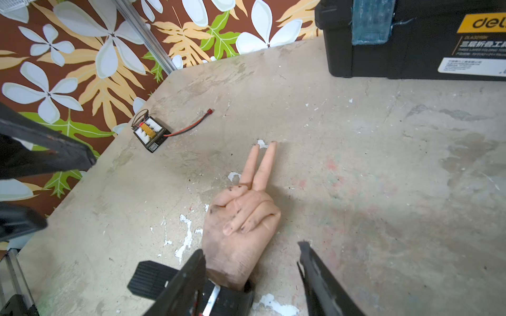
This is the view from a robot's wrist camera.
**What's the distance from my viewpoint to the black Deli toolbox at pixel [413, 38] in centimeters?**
22.9cm.

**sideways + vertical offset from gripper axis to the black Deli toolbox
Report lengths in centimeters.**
20.8cm right; 11.4cm up.

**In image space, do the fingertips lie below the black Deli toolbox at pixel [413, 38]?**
Yes.

